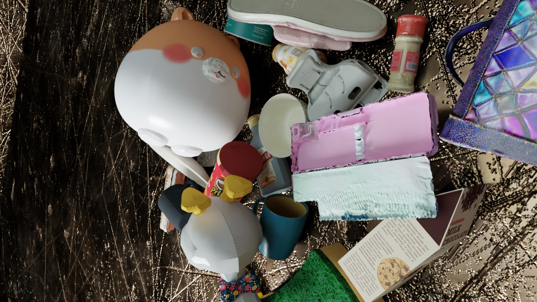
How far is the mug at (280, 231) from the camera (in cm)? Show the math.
Edge pixels: (279, 193), (279, 259)
Actual size ≈ 12.5 cm
Apparent size = 259 − 193 = 66 px
Focal length ≈ 380 px
Depth = focal length × actual size / apparent size = 380 × 12.5 / 66 = 72.0 cm
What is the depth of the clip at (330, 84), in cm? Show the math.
Edge pixels: (286, 83), (387, 83)
Actual size ≈ 16.1 cm
Apparent size = 387 − 286 = 101 px
Depth = focal length × actual size / apparent size = 380 × 16.1 / 101 = 60.6 cm
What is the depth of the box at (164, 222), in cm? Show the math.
Edge pixels: (174, 167), (166, 232)
Actual size ≈ 17.3 cm
Apparent size = √((174 − 166)² + (232 − 167)²) = 65 px
Depth = focal length × actual size / apparent size = 380 × 17.3 / 65 = 101.1 cm
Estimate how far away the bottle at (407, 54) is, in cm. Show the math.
Edge pixels: (414, 14), (400, 93)
Actual size ≈ 11.7 cm
Apparent size = √((414 − 400)² + (93 − 14)²) = 80 px
Depth = focal length × actual size / apparent size = 380 × 11.7 / 80 = 55.6 cm
